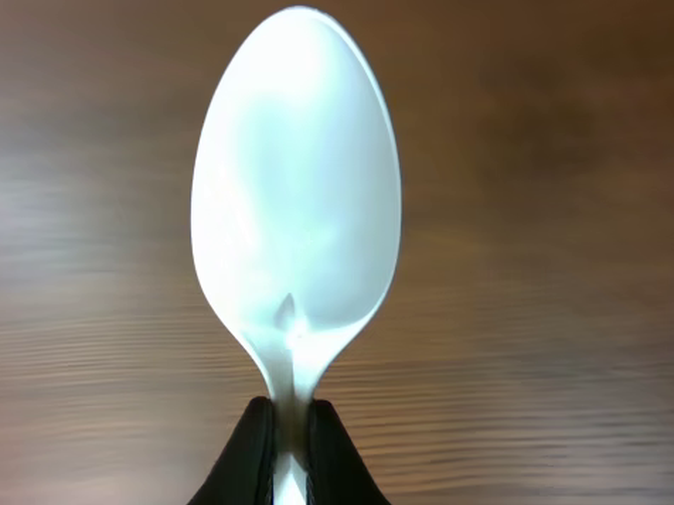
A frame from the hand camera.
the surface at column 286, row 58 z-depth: 3.2 inches
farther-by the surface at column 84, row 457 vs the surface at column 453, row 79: 1.0 inches
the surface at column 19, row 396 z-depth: 6.9 inches
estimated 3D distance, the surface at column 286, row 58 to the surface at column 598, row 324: 5.4 inches
